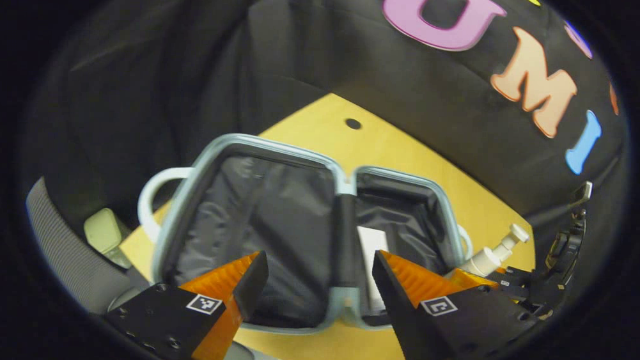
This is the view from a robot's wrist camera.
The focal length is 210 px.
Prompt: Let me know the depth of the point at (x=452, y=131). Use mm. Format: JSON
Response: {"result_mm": 534}

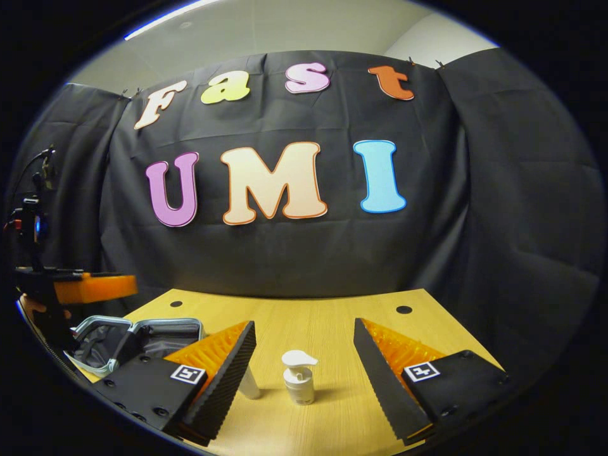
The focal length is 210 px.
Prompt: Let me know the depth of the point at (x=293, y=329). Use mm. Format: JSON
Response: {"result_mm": 584}

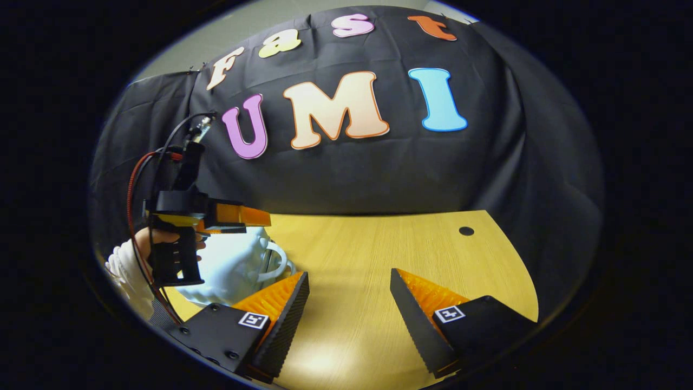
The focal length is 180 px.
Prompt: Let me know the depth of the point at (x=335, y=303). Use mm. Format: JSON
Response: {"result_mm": 353}

